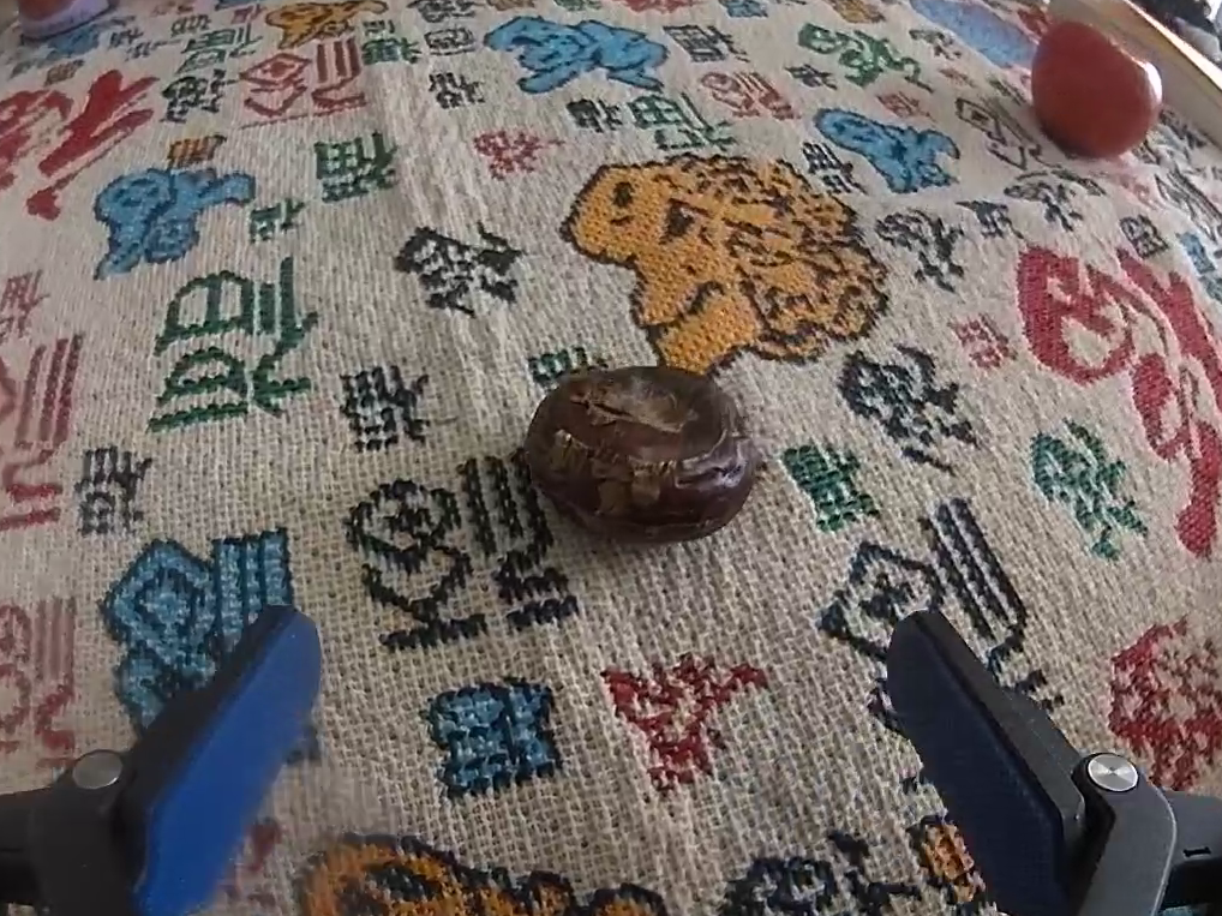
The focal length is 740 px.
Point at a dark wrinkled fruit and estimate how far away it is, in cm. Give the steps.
Location: (636, 453)
Edges: (522, 453), (756, 453)
Apparent span = 756 - 522 = 234 px
Physical span ~ 4.4 cm
Distance = focal length * physical span / apparent span = 740 * 4.4 / 234 = 13.9 cm
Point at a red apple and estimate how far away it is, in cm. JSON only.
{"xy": [1096, 87], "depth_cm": 25.5}
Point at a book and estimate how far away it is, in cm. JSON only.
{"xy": [1198, 78], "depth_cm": 33.9}
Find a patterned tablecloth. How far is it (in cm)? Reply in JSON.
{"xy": [250, 360], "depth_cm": 17.0}
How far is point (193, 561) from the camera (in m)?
0.136
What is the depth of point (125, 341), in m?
0.170
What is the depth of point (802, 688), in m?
0.131
